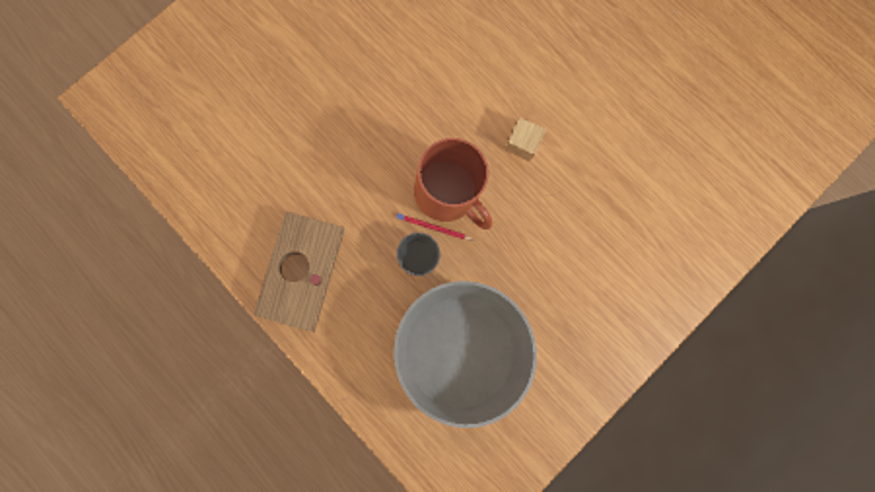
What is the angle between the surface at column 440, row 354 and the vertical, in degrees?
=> 90°.
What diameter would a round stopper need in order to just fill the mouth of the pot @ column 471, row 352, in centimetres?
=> 16.5 centimetres.
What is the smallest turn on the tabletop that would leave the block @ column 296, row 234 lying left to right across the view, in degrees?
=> 75°.
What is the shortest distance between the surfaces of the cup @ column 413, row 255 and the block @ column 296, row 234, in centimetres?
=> 7.6 centimetres.
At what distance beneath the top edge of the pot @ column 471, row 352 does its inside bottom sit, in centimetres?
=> 7.0 centimetres.
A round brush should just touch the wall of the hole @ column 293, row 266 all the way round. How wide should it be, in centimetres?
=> 4.0 centimetres.
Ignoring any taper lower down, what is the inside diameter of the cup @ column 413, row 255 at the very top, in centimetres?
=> 5.2 centimetres.
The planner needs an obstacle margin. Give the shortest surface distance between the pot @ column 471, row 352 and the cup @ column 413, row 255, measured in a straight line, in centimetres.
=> 2.4 centimetres.
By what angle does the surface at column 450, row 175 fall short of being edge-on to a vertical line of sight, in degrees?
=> 89°.
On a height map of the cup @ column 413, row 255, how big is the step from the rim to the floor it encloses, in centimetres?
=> 3.5 centimetres.
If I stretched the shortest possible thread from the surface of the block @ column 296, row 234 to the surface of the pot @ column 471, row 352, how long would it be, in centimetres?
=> 10.7 centimetres.
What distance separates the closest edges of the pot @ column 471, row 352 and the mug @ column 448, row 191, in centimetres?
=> 7.0 centimetres.
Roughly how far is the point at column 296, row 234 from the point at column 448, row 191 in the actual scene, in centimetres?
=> 21.4 centimetres.
